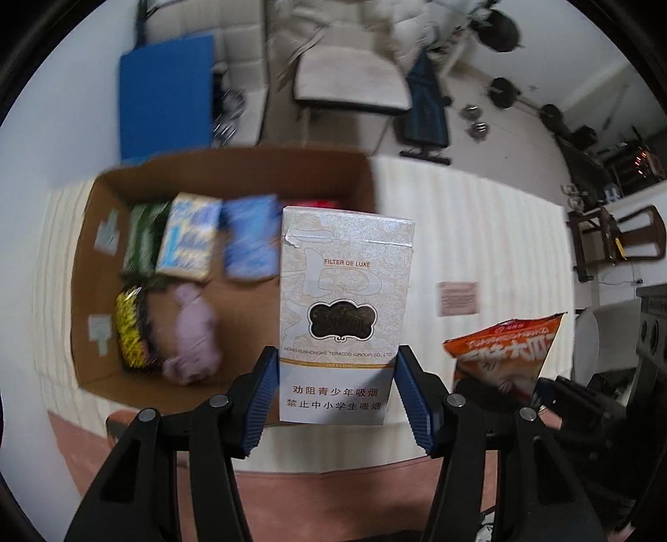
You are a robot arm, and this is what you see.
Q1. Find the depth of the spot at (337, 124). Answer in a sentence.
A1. In camera coordinates, the spot at (337, 124) has a depth of 109.8 cm.

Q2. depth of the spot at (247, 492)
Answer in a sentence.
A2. The spot at (247, 492) is at a depth of 25.9 cm.

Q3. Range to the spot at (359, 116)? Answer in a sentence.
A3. The spot at (359, 116) lies at roughly 112.4 cm from the camera.

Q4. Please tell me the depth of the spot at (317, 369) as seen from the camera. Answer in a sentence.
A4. The estimated depth of the spot at (317, 369) from the camera is 10.9 cm.

